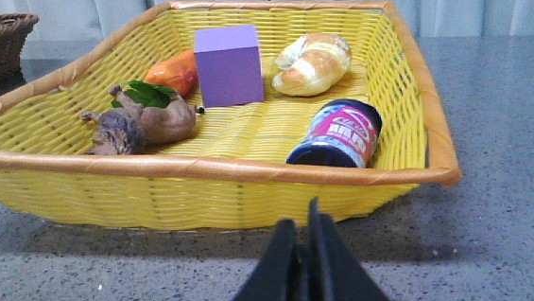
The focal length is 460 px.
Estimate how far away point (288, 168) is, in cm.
22.2
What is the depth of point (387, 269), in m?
0.25
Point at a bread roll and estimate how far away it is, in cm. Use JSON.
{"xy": [315, 61], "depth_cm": 45.0}
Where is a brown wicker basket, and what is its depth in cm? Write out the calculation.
Position in the image: (14, 26)
Edges: (17, 13), (17, 71)
Span in pixels = 71 − 13 = 58 px
True span ≈ 7.6 cm
Depth = focal length × true span ÷ span in pixels = 460 × 7.6 ÷ 58 = 60.3 cm
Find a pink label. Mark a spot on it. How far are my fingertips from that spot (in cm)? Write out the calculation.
Where the fingertips would meet: at (308, 253), depth ≈ 11.7 cm
Pink label: at (347, 124), depth ≈ 29.6 cm
Forward = object depth − fingertip depth = 29.6 − 11.7 = 17.9 cm
Right of the fingertips ≈ 2.9 cm
Down from the fingertips ≈ -3.2 cm
Straight-line distance = √(forward² + right² + down²) = √(17.9² + 2.9² + (-3.2)²) = 18.4 cm
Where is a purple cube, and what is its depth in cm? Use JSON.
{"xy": [227, 51], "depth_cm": 42.9}
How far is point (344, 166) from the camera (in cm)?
26.5
